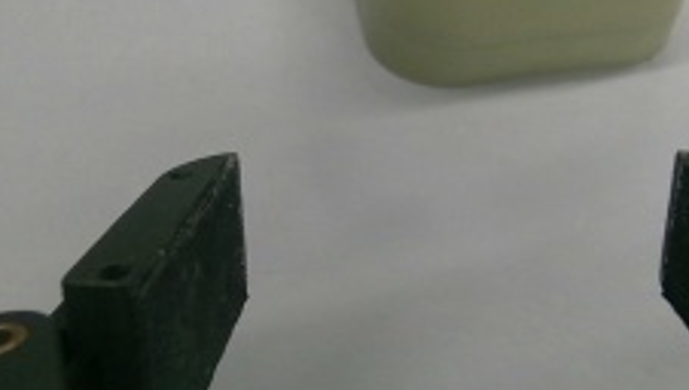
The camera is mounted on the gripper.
(1) At what distance from the camera does pixel (x=498, y=248) appear in meters? Tell me briefly.
Solution: Depth: 0.145 metres.
(2) What's the distance from my viewpoint to pixel (x=251, y=153) in meters? Tell me briefly.
Solution: Its depth is about 0.158 metres.
(3) From where this photo was taken, how far away is pixel (x=413, y=169) in meters? Tell me briefly.
Solution: Looks like 0.156 metres.
(4) camera-to-pixel (x=62, y=10) minus camera-to-pixel (x=419, y=169) in meters? Tell me briefly.
Solution: Just about 0.027 metres.
(5) How far away from the viewer does pixel (x=510, y=290) sit in meters? Tell me briefly.
Solution: Looks like 0.140 metres.
(6) Depth to pixel (x=474, y=242), please. Report lengths in meters. Tell me briefly.
Solution: 0.146 metres from the camera.
